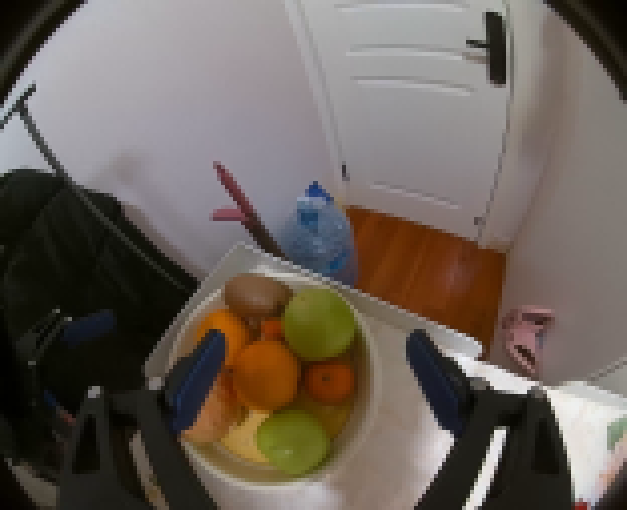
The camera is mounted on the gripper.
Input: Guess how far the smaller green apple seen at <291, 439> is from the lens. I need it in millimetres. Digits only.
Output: 126
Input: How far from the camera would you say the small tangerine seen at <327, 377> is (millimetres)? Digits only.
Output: 164
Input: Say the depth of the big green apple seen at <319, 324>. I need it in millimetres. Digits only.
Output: 158
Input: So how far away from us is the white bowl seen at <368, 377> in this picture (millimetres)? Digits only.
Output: 162
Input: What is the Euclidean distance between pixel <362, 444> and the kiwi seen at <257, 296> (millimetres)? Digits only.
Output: 151
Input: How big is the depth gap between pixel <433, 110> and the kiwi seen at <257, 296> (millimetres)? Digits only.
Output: 489
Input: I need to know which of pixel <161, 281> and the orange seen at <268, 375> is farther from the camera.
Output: pixel <161, 281>
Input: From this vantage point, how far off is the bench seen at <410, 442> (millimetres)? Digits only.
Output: 143
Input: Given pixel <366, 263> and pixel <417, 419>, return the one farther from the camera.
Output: pixel <366, 263>
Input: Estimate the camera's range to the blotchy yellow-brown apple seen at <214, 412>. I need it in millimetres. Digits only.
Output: 139
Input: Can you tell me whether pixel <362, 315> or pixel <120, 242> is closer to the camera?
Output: pixel <362, 315>
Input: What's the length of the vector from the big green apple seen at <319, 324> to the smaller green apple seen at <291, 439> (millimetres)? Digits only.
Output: 82
